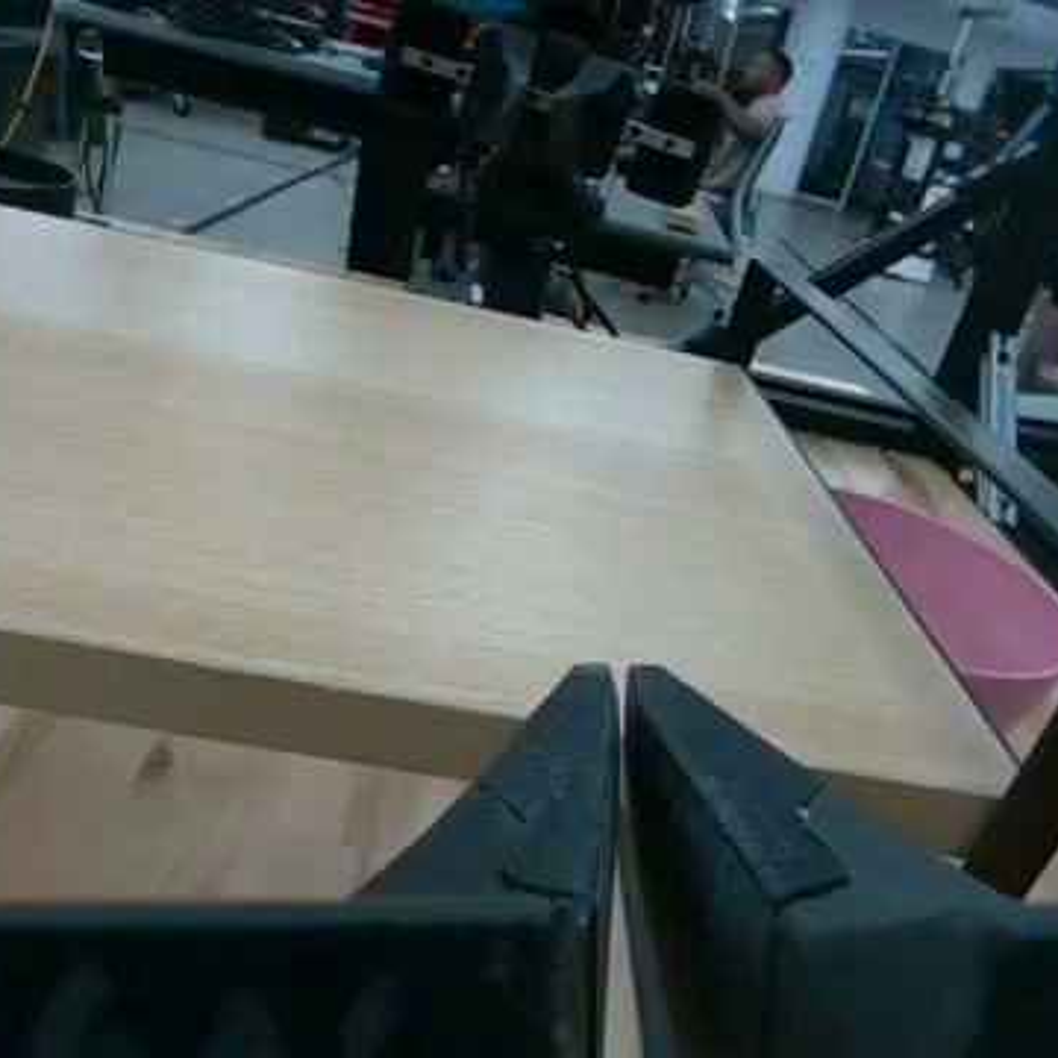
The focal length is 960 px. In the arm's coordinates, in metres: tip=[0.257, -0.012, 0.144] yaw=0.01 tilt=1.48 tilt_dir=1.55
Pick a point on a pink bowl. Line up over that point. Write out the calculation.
Pink bowl: pixel (991, 615)
Going straight down, the gripper lands at: (579, 835)
Gap right in the image ≈ 0.219 m
Gap up in the image ≈ 0.271 m
Image right, in the arm's axes = (cos(yaw), sin(yaw)) = (cos(0.01), sin(0.01)) = (1.000, 0.010)
Image up, in the arm's axes = (-sin(yaw), cos(yaw)) = (-0.010, 1.000)
Move = gap right × image right + gap up × image up = 0.219 × (1.000, 0.010) + 0.271 × (-0.010, 1.000) = (0.216, 0.273) m
Goal = tip + move = (0.257, -0.012) + (0.216, 0.273) = (0.473, 0.261) m
Length of the move = √(0.216² + 0.273²) = 0.348 m
Lined up before the move (within 0.02 m)? 0.348 ≥ 0.02, so no
